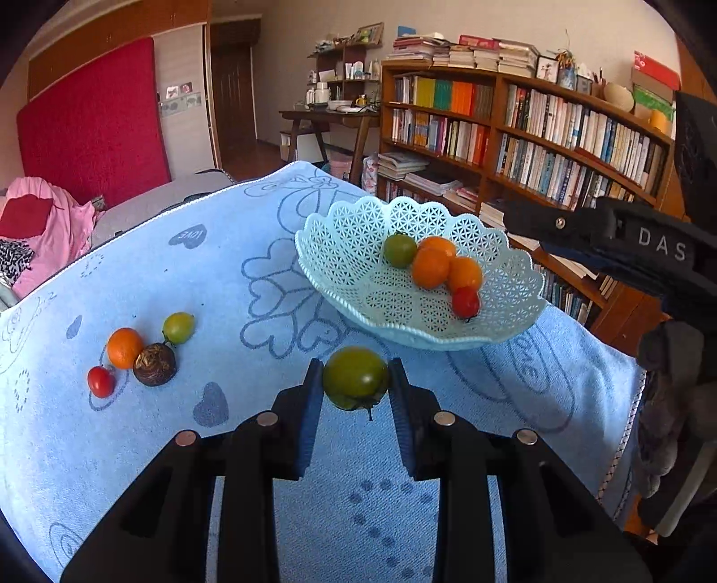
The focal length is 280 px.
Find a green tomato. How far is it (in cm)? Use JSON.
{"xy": [399, 247], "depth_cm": 27.0}
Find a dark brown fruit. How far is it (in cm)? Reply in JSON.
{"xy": [155, 365], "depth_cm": 17.2}
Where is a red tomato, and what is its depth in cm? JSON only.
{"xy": [464, 302], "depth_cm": 22.4}
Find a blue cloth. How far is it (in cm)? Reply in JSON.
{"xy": [218, 258], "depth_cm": 30.2}
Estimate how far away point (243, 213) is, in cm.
38.2
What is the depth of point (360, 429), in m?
0.167
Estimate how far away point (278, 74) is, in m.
2.899
